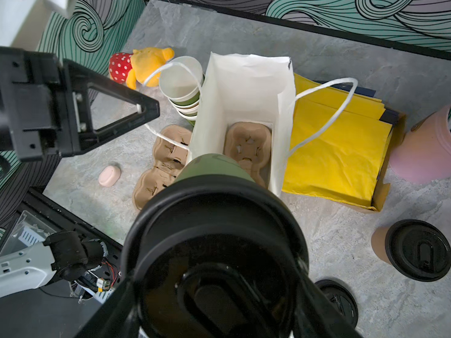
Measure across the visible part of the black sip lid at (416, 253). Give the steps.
Actual span ≈ 8.9 cm
Opposite edges: (407, 276), (429, 223)
Apparent span = √((429 - 407)² + (276 - 223)²) = 57 px
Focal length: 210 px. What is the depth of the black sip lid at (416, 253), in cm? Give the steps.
Distance from the camera = focal length · actual span / apparent span = 210 · 8.9 / 57 = 32.8 cm
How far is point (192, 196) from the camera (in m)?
0.09
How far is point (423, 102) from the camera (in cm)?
47.7
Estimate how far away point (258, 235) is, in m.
0.08
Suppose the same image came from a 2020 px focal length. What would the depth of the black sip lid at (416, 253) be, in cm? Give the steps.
Distance from the camera = focal length · actual span / apparent span = 2020 · 8.9 / 57 = 315.4 cm
